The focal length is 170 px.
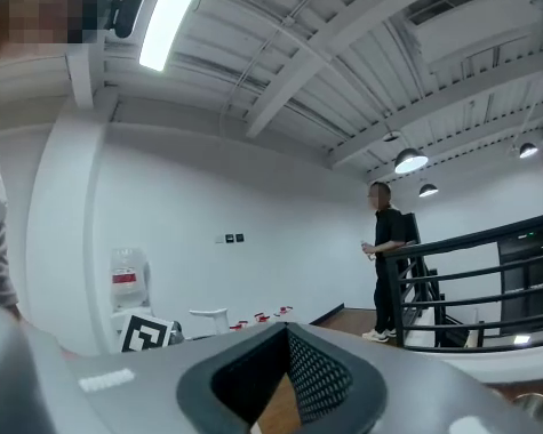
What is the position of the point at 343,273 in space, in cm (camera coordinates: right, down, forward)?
(127.6, 99.8, 278.2)

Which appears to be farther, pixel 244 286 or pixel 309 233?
pixel 309 233

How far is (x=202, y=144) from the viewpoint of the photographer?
195.2 centimetres

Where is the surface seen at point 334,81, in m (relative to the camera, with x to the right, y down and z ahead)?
(0.733, -1.716, 1.800)

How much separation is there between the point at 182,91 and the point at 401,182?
20.504 feet

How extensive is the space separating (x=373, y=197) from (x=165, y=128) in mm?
2272

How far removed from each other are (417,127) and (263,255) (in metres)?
3.739

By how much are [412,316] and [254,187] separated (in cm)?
234.6

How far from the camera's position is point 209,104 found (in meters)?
1.951

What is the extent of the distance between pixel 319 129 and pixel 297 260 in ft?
7.111

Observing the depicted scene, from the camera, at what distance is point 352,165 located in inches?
158.49

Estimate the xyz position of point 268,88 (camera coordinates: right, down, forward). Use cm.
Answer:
(-6.8, -150.8, 180.9)

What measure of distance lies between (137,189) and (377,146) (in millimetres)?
4189

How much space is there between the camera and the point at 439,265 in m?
3.703

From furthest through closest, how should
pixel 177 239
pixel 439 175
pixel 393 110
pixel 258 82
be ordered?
pixel 439 175 > pixel 393 110 > pixel 258 82 > pixel 177 239

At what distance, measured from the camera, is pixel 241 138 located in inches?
87.84

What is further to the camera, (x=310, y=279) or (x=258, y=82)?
(x=310, y=279)

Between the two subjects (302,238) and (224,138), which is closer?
(224,138)

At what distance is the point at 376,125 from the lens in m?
2.533

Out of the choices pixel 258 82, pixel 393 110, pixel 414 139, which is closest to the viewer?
pixel 258 82

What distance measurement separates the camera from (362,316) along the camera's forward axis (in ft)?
6.710

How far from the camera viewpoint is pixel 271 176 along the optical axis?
94.97 inches

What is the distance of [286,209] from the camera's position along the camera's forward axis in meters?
2.424
